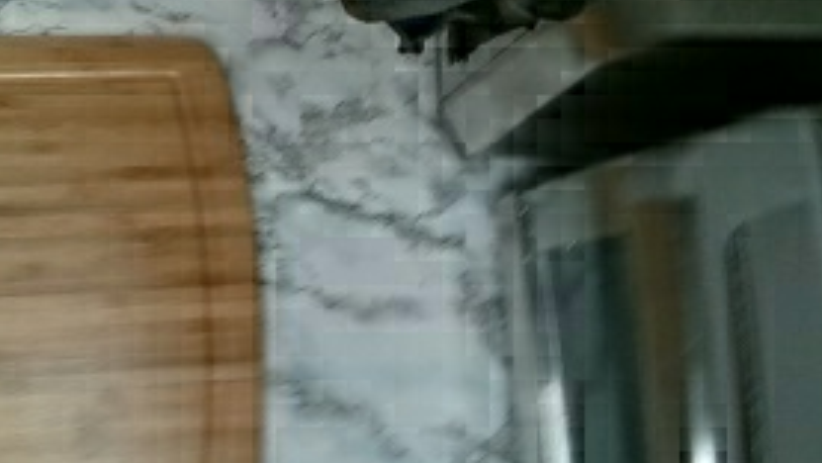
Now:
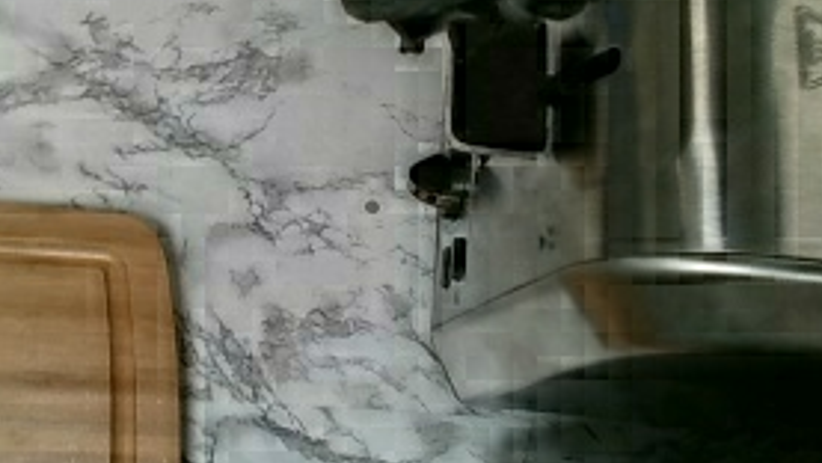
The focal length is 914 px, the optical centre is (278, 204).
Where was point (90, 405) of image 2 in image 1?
[175, 190]
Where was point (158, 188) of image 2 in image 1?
[200, 15]
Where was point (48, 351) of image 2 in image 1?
[135, 151]
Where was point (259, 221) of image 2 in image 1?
[287, 34]
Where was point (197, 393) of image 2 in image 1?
[253, 178]
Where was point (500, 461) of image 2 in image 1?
[498, 205]
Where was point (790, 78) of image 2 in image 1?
out of view
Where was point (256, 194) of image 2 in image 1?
[282, 12]
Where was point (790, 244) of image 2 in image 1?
out of view
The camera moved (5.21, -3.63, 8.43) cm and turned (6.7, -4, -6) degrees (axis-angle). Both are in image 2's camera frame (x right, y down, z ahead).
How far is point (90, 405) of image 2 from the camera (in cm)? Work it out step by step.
In image 1: (175, 190)
Lens distortion: small
Corrected for the turn = (175, 190) rotated by (-6.7, 4, 6) degrees = (235, 289)
Shift in x = 235 − 90 = 145 px
Pixels from centre = 235 − 278 = -43 px
Depth = (focal length × move right − pixels from centre × move ahead) ÷ shift = (914 × 5.21 − (-43) × 8.43) ÷ 145 = (4761.94 − (-362.49)) ÷ 145 = 5124.43 ÷ 145 = 35.3 cm
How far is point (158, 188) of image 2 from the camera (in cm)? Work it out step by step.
In image 1: (200, 15)
Lens distortion: small
Corrected for the turn = (200, 15) rotated by (-6.7, 4, 6) degrees = (279, 121)
Shift in x = 279 − 158 = 121 px
Pixels from centre = 279 − 278 = 1 px
Depth = (focal length × move right − pixels from centre × move ahead) ÷ shift = (914 × 5.21 − 1 × 8.43) ÷ 121 = (4761.94 − 8.43) ÷ 121 = 4753.51 ÷ 121 = 39.3 cm
